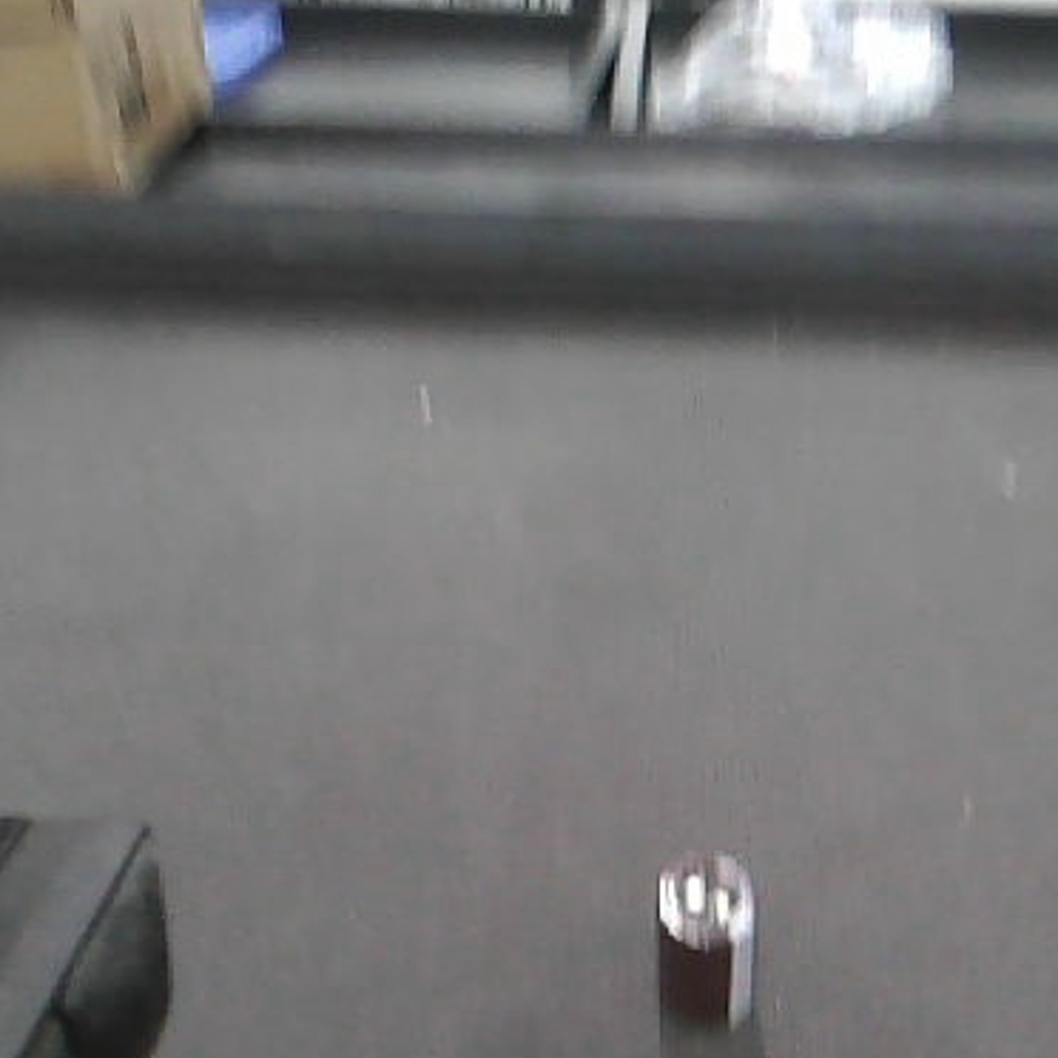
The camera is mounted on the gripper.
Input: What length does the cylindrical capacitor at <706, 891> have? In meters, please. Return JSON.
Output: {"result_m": 0.050}
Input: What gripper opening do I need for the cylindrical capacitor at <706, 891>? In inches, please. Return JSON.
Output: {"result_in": 1.1}
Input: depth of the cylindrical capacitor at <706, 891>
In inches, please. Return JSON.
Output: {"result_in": 16.9}
